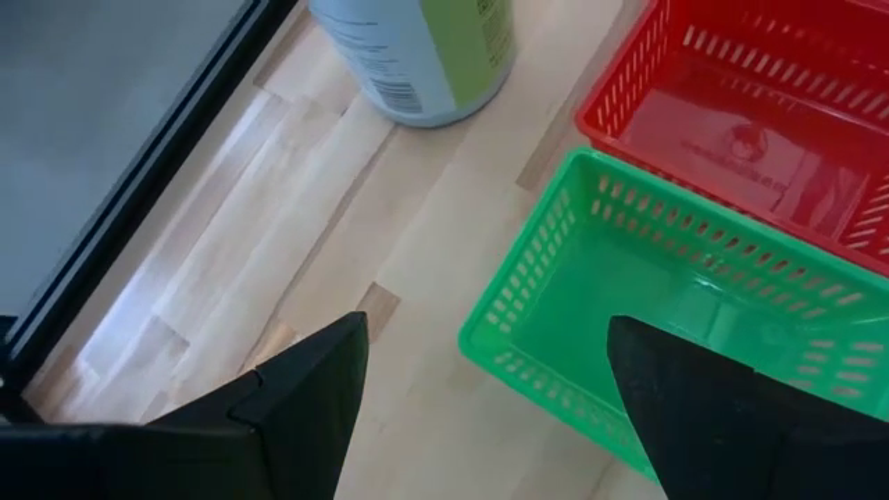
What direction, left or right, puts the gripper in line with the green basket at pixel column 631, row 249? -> Going by the photo, right.
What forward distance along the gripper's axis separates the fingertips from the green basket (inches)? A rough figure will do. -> Roughly 5 inches ahead of the tips.
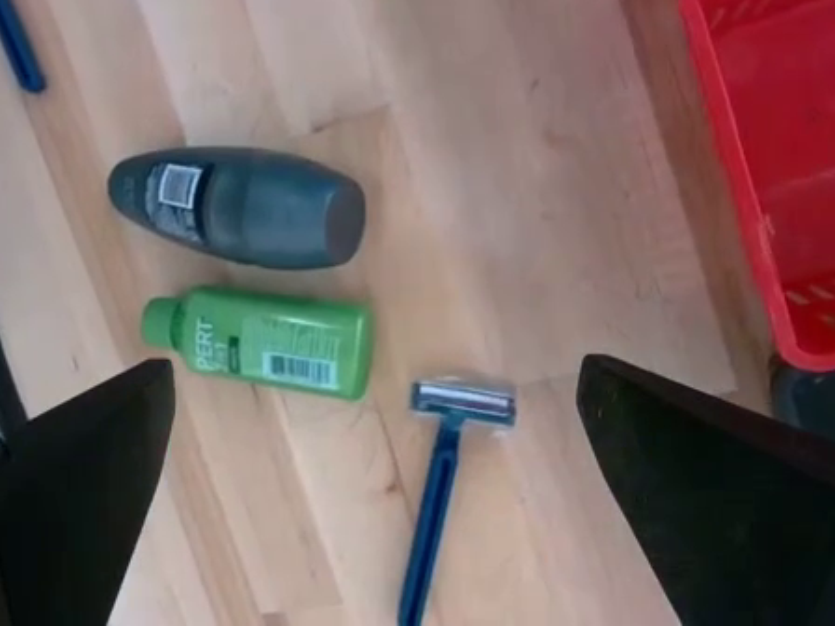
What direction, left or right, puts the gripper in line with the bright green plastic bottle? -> Going by the photo, left.
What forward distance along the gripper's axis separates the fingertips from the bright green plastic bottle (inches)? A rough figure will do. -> Roughly 5 inches ahead of the tips.
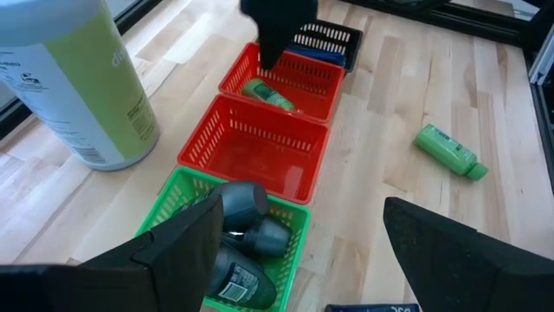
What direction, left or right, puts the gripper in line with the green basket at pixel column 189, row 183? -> Going by the photo, left.
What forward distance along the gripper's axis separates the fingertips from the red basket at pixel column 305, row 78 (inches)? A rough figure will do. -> Roughly 14 inches ahead of the tips.
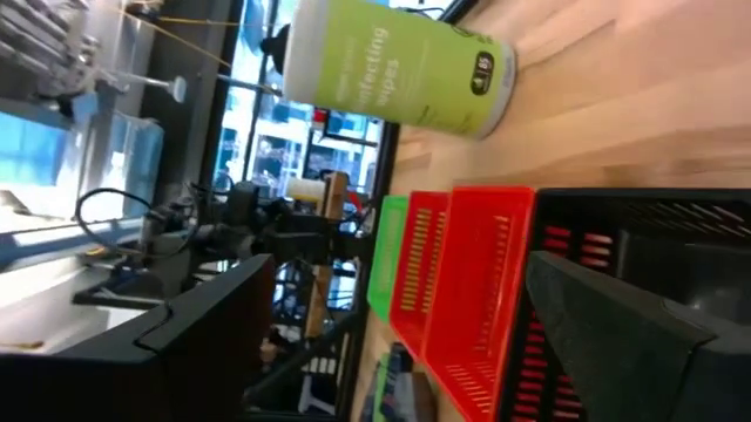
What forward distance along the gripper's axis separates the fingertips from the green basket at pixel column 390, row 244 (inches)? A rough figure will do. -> Roughly 16 inches ahead of the tips.
